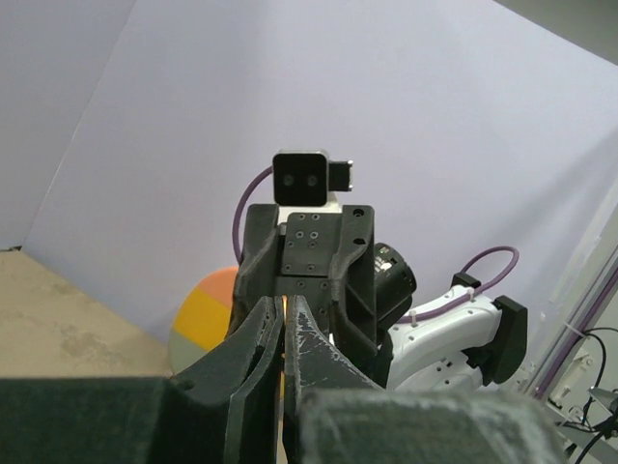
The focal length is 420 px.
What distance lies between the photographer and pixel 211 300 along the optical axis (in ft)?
2.255

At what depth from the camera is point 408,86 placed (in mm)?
805

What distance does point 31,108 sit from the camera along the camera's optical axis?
76.5 centimetres

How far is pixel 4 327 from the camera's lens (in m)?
0.633

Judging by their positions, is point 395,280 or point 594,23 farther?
point 594,23

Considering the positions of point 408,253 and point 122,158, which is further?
point 122,158

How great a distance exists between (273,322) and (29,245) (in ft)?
3.302

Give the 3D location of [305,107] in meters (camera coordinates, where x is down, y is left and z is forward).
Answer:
(-0.245, 0.007, 0.825)

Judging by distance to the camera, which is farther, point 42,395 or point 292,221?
point 292,221

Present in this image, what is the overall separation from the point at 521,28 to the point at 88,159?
0.914 metres

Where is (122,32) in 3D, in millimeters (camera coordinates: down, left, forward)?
(-421, 395, 871)

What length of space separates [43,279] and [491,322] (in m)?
0.815

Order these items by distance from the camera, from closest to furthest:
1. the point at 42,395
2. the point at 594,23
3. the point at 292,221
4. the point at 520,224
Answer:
the point at 42,395, the point at 292,221, the point at 520,224, the point at 594,23

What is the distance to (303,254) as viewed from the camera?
10.90 inches

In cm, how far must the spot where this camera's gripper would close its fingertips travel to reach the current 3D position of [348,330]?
6.1

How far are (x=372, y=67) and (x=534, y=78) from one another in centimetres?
30.7

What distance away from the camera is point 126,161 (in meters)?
0.875

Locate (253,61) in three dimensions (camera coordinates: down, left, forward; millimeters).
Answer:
(-342, 112, 833)

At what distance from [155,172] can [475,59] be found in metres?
0.674

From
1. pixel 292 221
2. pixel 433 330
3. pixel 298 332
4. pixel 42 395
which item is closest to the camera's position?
pixel 42 395

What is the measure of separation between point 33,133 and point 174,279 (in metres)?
0.391

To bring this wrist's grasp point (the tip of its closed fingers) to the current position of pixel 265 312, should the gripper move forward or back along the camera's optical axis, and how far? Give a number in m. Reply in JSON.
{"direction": "back", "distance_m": 0.027}

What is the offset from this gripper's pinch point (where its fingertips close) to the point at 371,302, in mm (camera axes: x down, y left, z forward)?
(14, -45, 94)

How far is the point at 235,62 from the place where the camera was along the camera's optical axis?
838mm

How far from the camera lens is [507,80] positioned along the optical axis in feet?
2.589

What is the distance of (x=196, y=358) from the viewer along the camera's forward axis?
26.73 inches

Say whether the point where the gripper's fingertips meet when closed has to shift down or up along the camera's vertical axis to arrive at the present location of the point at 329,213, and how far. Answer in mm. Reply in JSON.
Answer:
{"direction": "up", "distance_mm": 40}
